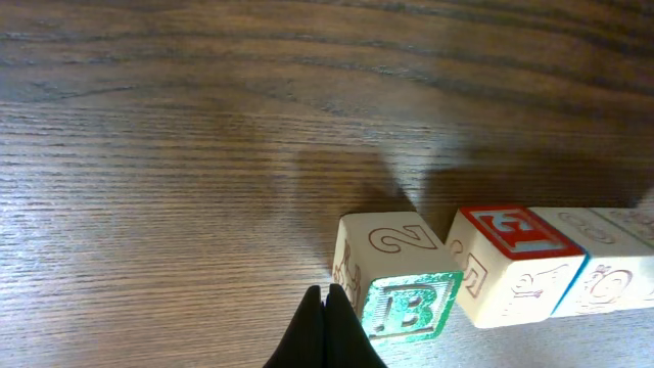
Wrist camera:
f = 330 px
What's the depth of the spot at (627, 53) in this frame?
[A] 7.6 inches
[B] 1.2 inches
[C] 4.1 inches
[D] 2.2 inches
C

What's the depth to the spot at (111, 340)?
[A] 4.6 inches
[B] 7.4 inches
A

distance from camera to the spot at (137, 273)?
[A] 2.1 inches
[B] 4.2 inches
B

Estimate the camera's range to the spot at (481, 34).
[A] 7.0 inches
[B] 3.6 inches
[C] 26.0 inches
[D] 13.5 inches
B

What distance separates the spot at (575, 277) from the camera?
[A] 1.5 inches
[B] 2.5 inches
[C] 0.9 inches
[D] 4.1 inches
D

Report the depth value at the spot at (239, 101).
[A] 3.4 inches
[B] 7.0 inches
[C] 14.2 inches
A

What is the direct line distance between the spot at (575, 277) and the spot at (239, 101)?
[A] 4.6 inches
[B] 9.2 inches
A

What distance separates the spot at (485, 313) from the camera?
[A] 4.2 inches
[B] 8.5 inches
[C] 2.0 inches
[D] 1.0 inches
A

